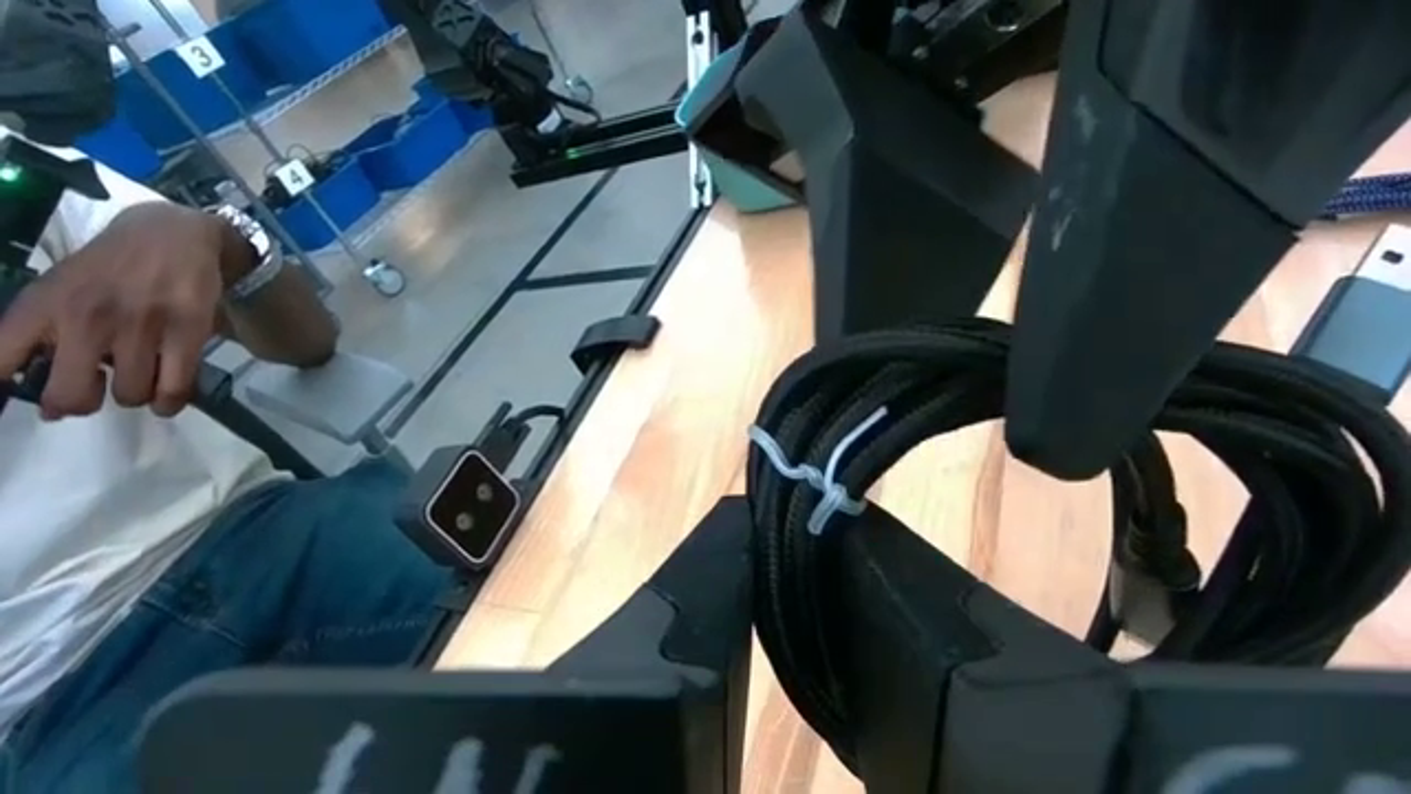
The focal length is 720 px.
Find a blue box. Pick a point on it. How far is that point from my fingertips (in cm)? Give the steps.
Where the fingertips would meet: pixel (776, 522), depth ≈ 10.9 cm
Blue box: pixel (345, 195), depth ≈ 267.7 cm
Forward = object depth − fingertip depth = 267.7 − 10.9 = 256.8 cm
Right of the fingertips ≈ -137.5 cm
Down from the fingertips ≈ -79.3 cm
Distance = √(forward² + right² + down²) = √(256.8² + (-137.5)² + (-79.3)²) = 301.9 cm
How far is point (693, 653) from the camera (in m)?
0.060
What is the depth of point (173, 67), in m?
2.248
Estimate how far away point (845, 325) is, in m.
0.098
